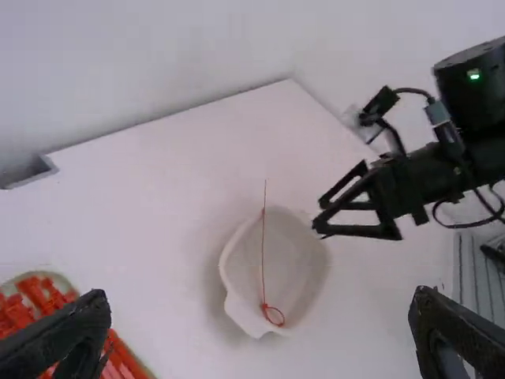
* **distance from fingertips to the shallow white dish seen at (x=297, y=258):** 0.411 meters
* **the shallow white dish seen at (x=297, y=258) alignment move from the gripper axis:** 0.060 meters right and 0.240 meters down
